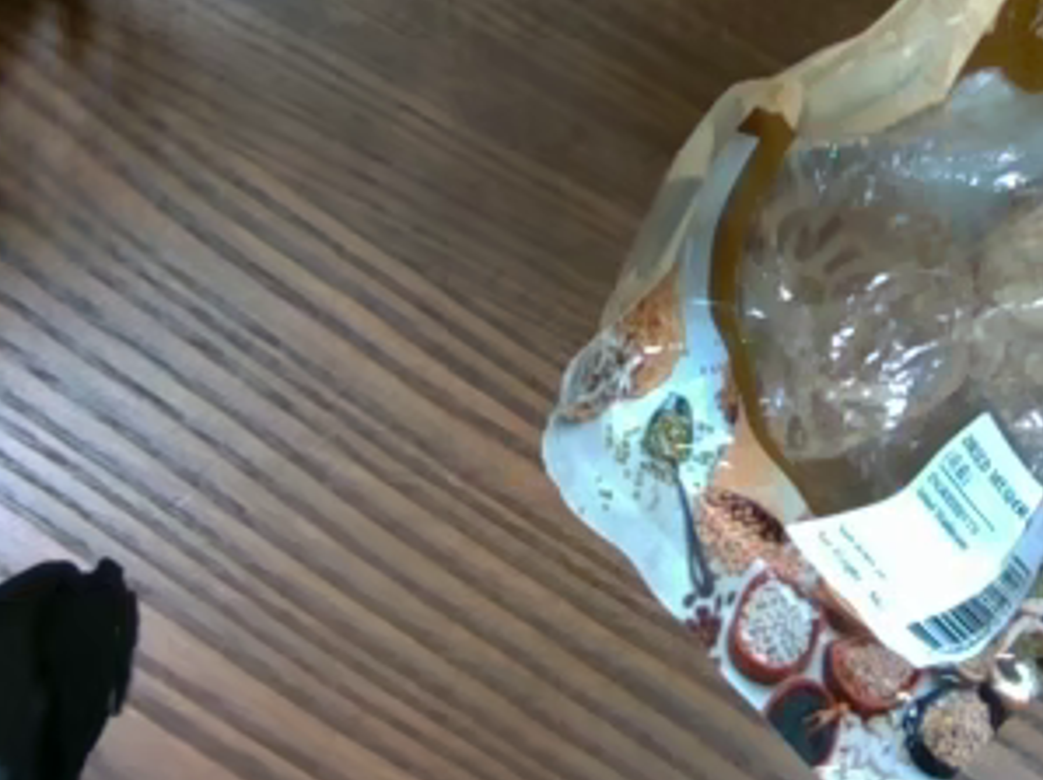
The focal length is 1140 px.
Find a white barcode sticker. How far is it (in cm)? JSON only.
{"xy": [932, 554], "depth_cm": 18.5}
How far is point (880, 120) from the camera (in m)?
0.175
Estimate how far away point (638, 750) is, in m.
0.217
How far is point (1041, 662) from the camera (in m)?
0.215
